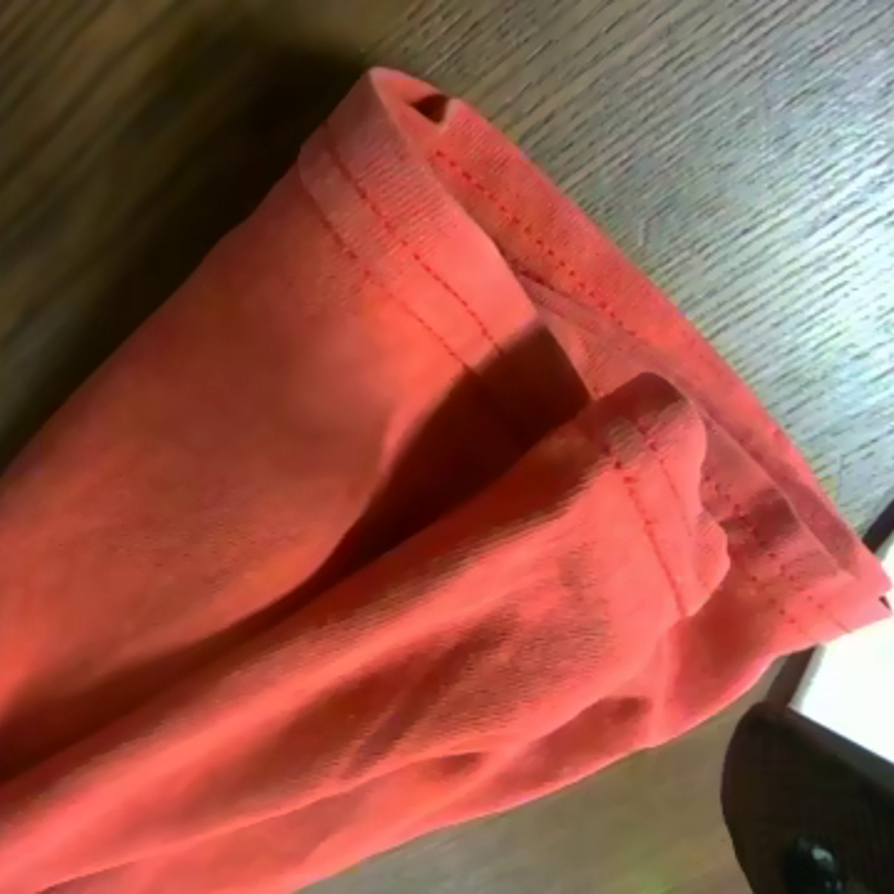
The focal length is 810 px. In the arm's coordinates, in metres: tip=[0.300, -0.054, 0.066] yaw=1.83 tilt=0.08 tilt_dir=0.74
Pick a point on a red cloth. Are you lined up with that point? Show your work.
Red cloth: at (406, 537)
Spot straight below the gripper: (343, 489)
Error right in the image ≈ 0.012 m
Error up in the image ≈ -0.012 m
Image right, in the arm's axes = (cos(yaw), sin(yaw)) = (cos(1.83), sin(1.83)) = (-0.256, 0.967)
Image up, in the arm's axes = (-sin(yaw), cos(yaw)) = (-0.967, -0.256)
Move = error right × image right + error up × image up = 0.012 × (-0.256, 0.967) + (-0.012) × (-0.967, -0.256) = (0.009, 0.015) m
New position = tip + move = (0.300, -0.054) + (0.009, 0.015) = (0.309, -0.039) m
Distance to move = √(0.009² + 0.015²) = 0.017 m
Lined up (within 0.02 m)? 0.017 < 0.02, so yes
